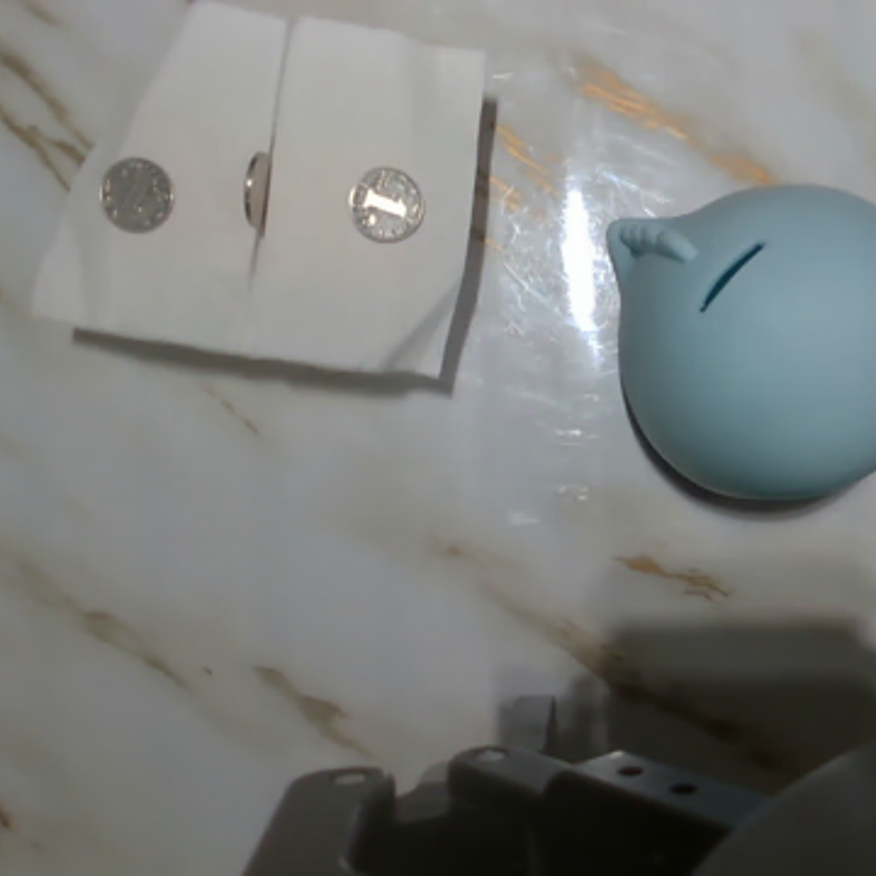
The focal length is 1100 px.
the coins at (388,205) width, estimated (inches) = 1.0
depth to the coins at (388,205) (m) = 0.376
